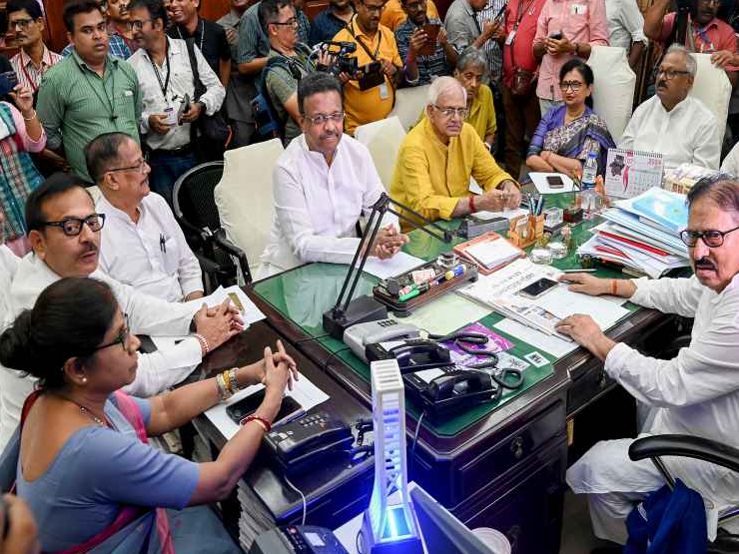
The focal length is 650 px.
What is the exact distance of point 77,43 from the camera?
11.0 ft

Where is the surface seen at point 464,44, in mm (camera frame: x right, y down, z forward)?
(767, -1869, 5210)

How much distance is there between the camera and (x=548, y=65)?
14.9 ft

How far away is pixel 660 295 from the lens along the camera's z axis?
6.95ft

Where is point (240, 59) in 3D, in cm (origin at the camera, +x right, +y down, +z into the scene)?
(-84, -141, 424)

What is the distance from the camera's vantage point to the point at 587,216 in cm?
286

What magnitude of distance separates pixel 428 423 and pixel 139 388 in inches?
32.5

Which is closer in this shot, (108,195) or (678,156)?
(108,195)

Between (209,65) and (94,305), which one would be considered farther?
(209,65)

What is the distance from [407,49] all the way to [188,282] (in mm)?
2728

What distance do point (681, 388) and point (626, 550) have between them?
0.50 metres

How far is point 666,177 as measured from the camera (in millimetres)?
2915

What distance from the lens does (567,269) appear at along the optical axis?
2386 mm

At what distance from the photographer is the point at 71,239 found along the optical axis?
1981 mm

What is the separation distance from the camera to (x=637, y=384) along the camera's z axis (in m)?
1.86

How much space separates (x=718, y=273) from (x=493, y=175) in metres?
1.62

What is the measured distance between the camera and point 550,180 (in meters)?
3.21

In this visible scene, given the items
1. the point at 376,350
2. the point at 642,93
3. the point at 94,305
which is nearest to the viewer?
the point at 94,305

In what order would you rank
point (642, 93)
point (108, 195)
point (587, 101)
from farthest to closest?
point (642, 93) > point (587, 101) > point (108, 195)

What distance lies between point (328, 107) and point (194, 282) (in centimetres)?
91

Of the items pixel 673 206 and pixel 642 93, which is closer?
pixel 673 206

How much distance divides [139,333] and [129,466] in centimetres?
83

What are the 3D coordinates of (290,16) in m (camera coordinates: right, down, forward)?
(-0.45, -1.49, 3.72)
